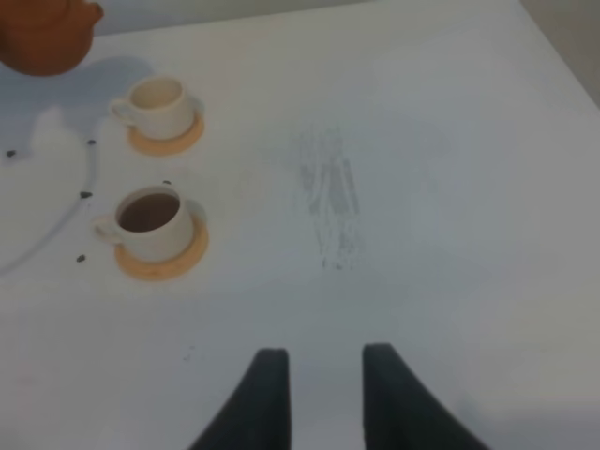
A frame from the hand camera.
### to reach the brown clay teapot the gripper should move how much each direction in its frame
left by 18.5 centimeters, up by 4.6 centimeters and forward by 33.7 centimeters

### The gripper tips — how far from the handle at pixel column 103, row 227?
around 34.5 centimeters

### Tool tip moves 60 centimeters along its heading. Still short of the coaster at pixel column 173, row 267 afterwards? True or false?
false

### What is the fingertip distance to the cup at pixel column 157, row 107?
around 44.7 centimeters

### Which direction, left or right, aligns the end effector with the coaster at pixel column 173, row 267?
left

